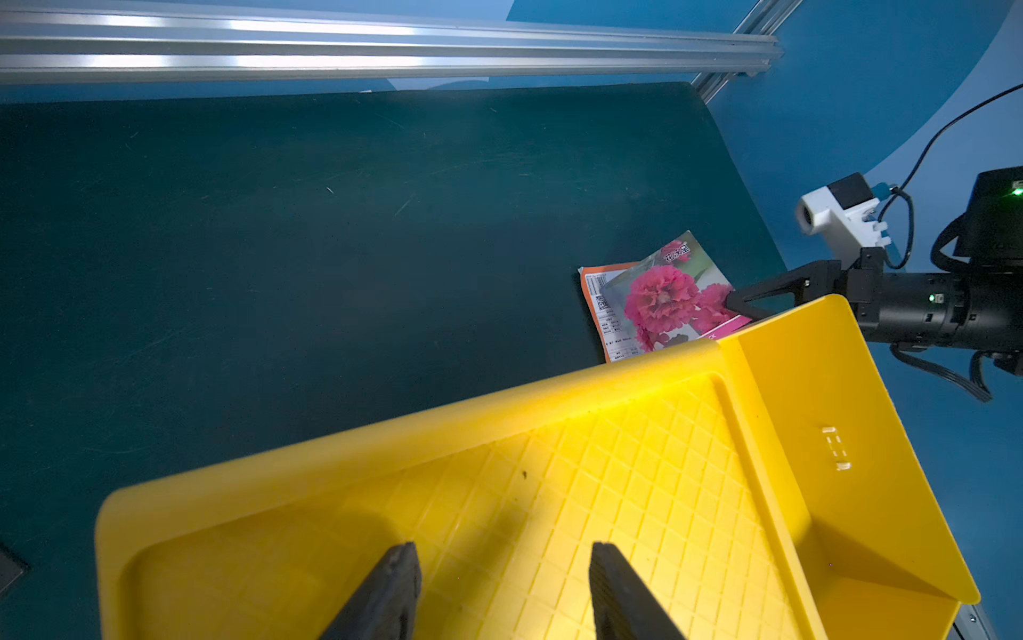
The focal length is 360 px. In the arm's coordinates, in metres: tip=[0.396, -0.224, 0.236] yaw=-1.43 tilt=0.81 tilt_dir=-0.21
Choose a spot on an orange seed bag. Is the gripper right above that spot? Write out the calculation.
Orange seed bag: pixel (594, 278)
Spot straight below the gripper: (489, 530)
Error right in the image ≈ 0.188 m
Error up in the image ≈ 0.194 m
Image right, in the arm's axes = (cos(yaw), sin(yaw)) = (cos(-1.43), sin(-1.43)) = (0.140, -0.990)
Image up, in the arm's axes = (-sin(yaw), cos(yaw)) = (0.990, 0.140)
Move = error right · image right + error up · image up = 0.188 · (0.140, -0.990) + 0.194 · (0.990, 0.140) = (0.218, -0.159) m
New position = tip + move = (0.396, -0.224) + (0.218, -0.159) = (0.614, -0.383) m
Distance to move = √(0.218² + (-0.159)²) = 0.270 m
Lined up (within 0.02 m)? 0.270 ≥ 0.02, so no
